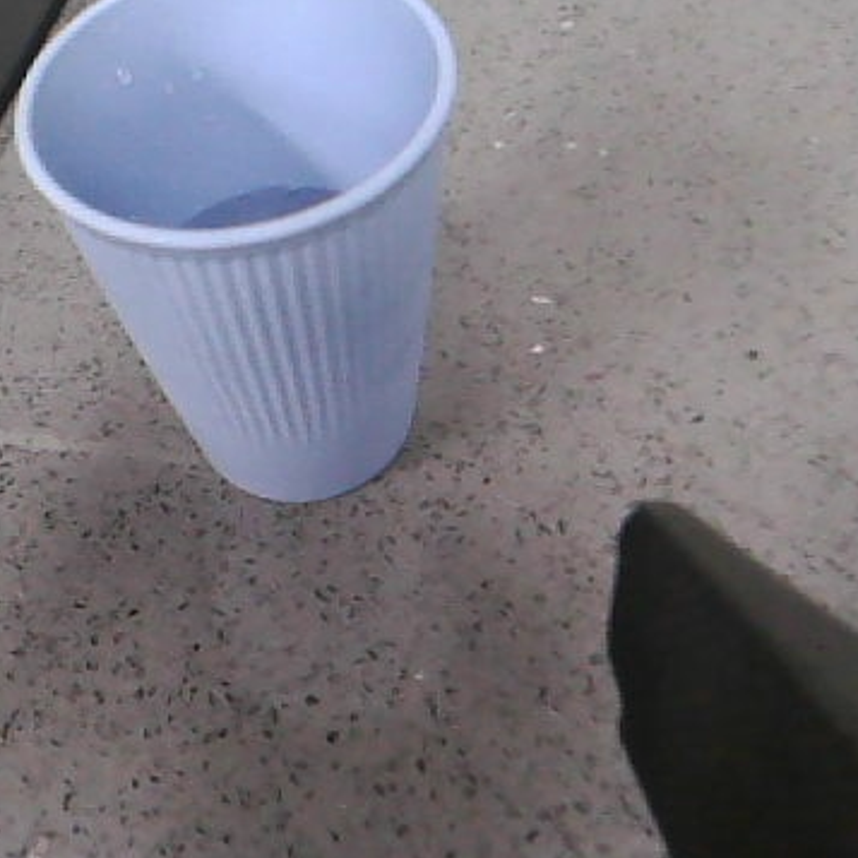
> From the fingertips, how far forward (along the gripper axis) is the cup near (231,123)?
Roughly 15.3 centimetres.
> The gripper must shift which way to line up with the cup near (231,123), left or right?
Left.
